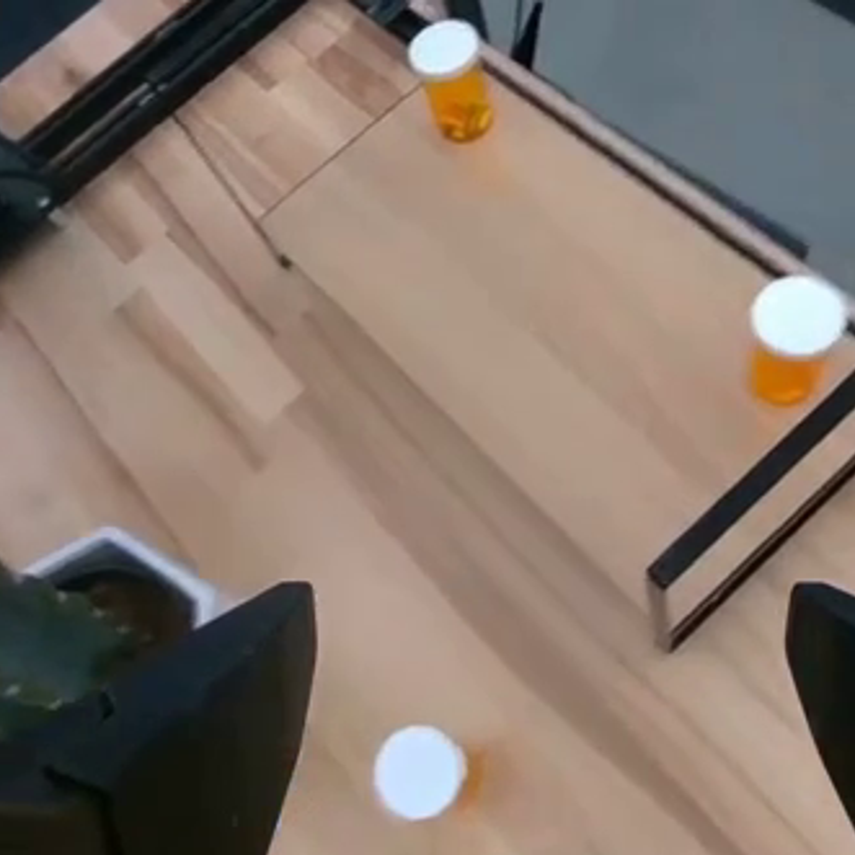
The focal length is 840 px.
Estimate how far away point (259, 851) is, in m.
0.088
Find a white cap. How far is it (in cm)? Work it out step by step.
Position in the image: (802, 313)
Edge pixels: (752, 317), (845, 317)
Apparent size = 845 − 752 = 93 px
Real size ≈ 4.4 cm
Depth = focal length × real size ÷ apparent size = 840 × 4.4 ÷ 93 = 39.7 cm
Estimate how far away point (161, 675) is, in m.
0.078
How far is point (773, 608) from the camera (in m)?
0.475
